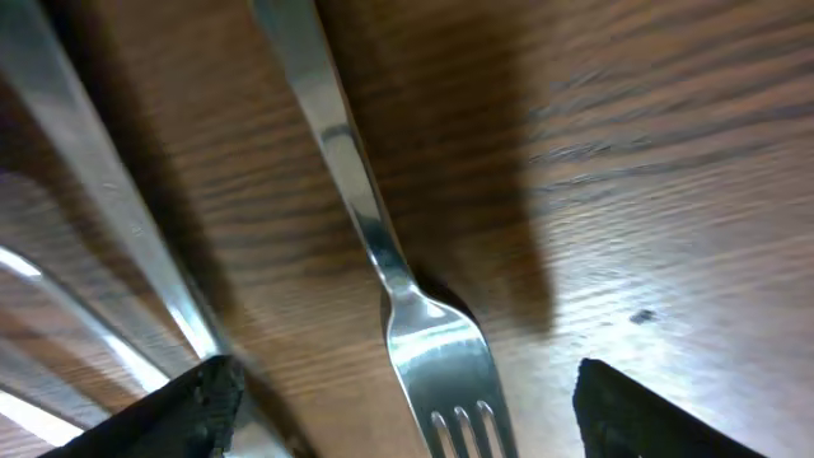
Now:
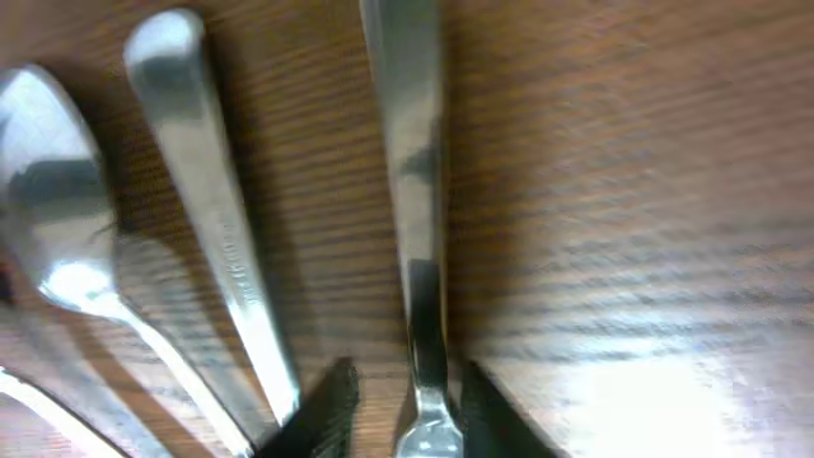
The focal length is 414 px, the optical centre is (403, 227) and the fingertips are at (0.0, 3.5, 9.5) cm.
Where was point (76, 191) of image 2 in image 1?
out of view
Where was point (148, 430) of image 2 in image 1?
[54, 375]
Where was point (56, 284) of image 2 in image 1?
out of view
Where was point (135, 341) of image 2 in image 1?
[17, 286]
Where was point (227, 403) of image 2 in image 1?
[127, 334]
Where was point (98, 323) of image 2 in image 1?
out of view
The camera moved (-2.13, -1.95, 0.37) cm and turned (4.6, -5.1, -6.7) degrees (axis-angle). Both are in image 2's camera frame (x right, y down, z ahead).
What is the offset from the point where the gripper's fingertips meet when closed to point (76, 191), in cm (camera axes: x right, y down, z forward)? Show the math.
Same point in image 1: out of view, so can't triangulate
Depth ≈ 10.4 cm
Right of the camera = (x - centre x) × depth / focal length = (76 - 403) × 10.4 / 414 = -8.2 cm
Down from the camera = (y - centre y) × depth / focal length = (191 - 227) × 10.4 / 414 = -0.9 cm
Offset = (right, down, depth) - fingertips = (-8.2, -0.9, 10.4) - (0.0, 3.5, 9.5) = (-8.2, -4.4, 0.9) cm
Between the fingers? no
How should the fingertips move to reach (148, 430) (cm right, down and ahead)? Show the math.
Same point in image 1: (54, 375)
Lens distortion: small
Corrected for the turn = (54, 375) rotated by (-4.6, 5.1, 6.7) degrees = (89, 363)
Disparity in y = 363 - 430 = -67 px
Pixels from centre = 363 - 227 = 136 px
Depth = (focal length × move down - pixels from centre × move ahead) / disparity = (414 × (-1.95) - 136 × 0.37) / (-67) = (-807.3 - 50.32) / (-67) = -857.62 / (-67) = 12.8 cm
Right of the camera ≈ -8.0 cm
Down from the camera ≈ 6.4 cm
Offset = (right, down, depth) - fingertips = (-8.0, 6.4, 12.8) - (0.0, 3.5, 9.5) = (-8.0, 2.9, 3.3) cm
Between the fingers? no
